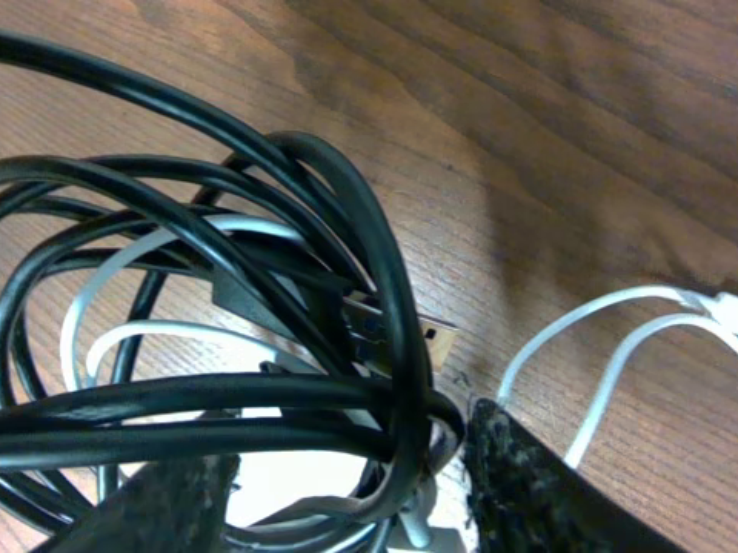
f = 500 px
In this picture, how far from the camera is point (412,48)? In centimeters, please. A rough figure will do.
The z-distance from the camera to point (412,48) is 18 cm.
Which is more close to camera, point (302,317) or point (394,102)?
Measured from the camera, the closer of point (302,317) and point (394,102) is point (302,317).
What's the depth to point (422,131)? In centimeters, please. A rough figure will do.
The z-distance from the camera to point (422,131) is 18 cm.
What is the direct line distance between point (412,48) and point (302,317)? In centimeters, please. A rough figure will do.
The direct distance between point (412,48) and point (302,317) works out to 13 cm.
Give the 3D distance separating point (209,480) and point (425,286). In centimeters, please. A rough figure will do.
The distance separating point (209,480) and point (425,286) is roughly 12 cm.
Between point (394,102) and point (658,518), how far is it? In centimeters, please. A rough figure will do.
Measured in 3D, the distance from point (658,518) to point (394,102) is 16 cm.
